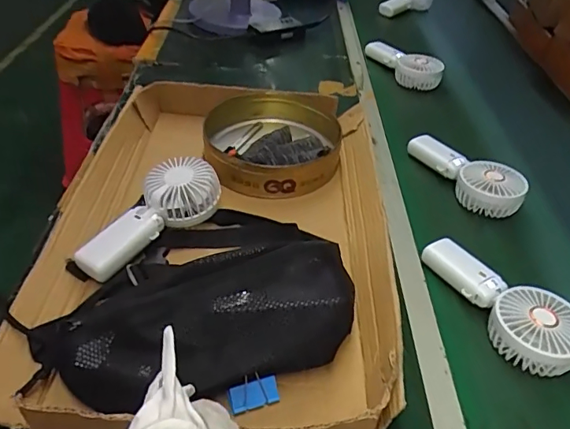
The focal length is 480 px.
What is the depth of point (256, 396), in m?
0.41
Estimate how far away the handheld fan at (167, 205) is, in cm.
53.3
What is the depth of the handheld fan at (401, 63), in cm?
98.5
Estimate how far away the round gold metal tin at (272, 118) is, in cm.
67.9
